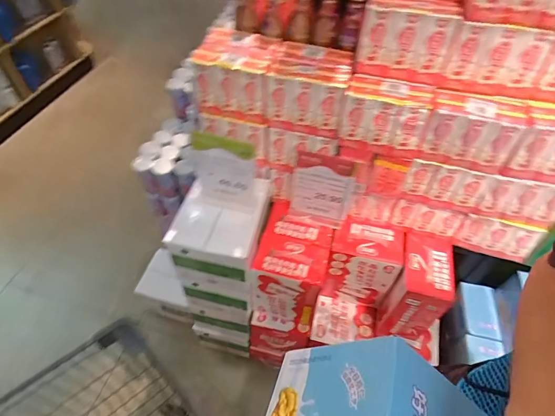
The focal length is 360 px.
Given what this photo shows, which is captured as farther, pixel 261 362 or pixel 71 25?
pixel 71 25

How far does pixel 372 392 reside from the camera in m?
0.28

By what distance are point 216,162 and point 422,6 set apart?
1.684 ft

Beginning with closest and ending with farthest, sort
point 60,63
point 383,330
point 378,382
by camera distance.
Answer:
point 378,382
point 383,330
point 60,63

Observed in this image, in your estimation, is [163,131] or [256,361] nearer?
[163,131]

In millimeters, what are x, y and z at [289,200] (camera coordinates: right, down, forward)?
(35, -20, 1002)

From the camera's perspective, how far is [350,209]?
977 millimetres

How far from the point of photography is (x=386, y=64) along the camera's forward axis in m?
0.73

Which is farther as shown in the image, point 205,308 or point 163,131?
point 163,131

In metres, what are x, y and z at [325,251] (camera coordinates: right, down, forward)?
(0.128, 0.116, 0.948)

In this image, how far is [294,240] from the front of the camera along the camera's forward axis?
0.95m

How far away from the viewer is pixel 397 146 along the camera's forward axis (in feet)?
2.51

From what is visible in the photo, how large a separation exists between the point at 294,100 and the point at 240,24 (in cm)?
26.5

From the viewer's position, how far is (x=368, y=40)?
70.5cm

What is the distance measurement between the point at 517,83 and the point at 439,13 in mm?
208

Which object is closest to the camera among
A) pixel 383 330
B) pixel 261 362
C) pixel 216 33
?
pixel 216 33

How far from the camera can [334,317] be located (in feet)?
3.66

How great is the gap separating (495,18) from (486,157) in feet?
0.83

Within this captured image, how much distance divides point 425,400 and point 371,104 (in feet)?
1.86

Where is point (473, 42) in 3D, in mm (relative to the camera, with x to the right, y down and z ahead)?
(359, -303, 651)

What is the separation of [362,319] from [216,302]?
1.491 feet

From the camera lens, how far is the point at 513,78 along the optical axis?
0.68 meters

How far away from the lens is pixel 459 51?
2.188 feet
